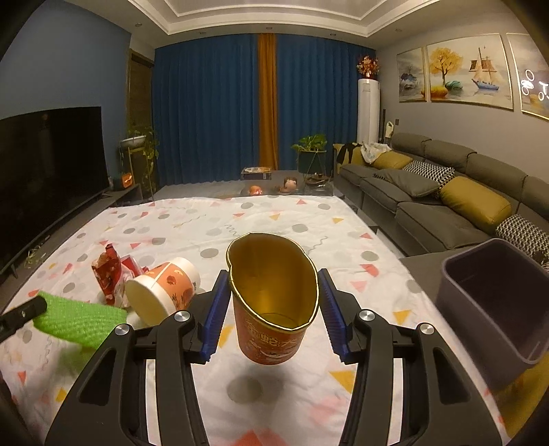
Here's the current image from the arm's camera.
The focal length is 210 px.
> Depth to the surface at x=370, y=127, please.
Approximately 2.7 metres.
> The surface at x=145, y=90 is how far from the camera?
Approximately 2.3 metres.
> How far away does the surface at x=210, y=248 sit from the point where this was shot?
Approximately 0.4 metres.
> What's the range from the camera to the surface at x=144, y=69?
Approximately 2.1 metres.
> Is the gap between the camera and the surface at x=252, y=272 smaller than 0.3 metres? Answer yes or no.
Yes.
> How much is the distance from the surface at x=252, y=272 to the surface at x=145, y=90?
Approximately 3.5 metres.
